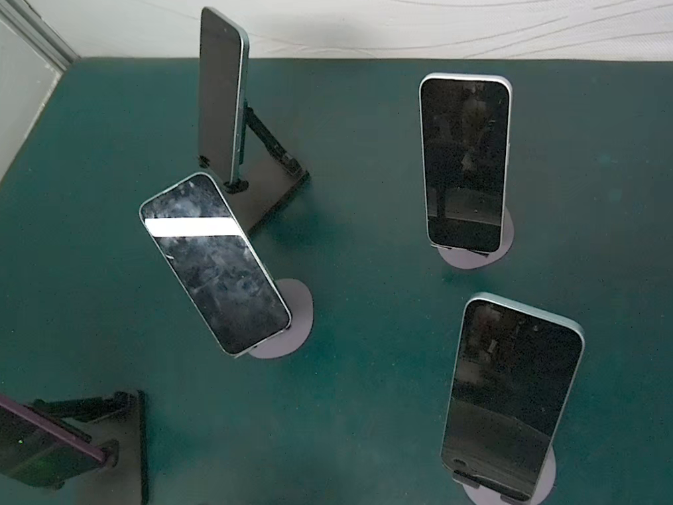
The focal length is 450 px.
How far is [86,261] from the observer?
2.071 ft

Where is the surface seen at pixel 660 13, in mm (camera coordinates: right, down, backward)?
(349, -242, -443)

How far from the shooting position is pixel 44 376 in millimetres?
571

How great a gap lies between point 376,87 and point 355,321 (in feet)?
0.985

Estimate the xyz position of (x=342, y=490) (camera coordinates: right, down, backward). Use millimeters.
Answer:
(8, 200, -392)

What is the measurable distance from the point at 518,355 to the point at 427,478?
7.10 inches

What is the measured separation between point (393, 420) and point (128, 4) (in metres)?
0.657

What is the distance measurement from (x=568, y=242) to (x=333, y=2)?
40.1cm

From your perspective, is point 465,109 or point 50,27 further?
point 50,27

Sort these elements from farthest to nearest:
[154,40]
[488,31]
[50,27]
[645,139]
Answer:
[50,27] > [154,40] > [488,31] > [645,139]

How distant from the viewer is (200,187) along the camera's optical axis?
1.357 feet

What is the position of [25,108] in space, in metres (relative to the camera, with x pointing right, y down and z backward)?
(-0.473, -0.206, -0.829)

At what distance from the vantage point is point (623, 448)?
32.3 cm

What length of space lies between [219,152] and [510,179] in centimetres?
31.2

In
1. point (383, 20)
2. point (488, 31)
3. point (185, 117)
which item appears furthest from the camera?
point (185, 117)

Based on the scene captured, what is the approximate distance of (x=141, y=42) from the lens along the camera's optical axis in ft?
2.554

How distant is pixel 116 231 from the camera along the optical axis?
63.6 centimetres

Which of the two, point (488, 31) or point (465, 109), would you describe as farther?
point (488, 31)

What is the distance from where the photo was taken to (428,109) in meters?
0.350

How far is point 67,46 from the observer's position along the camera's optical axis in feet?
2.788

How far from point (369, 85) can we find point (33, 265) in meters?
0.484

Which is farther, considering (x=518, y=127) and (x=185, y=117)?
(x=185, y=117)

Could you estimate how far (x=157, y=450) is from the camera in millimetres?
477
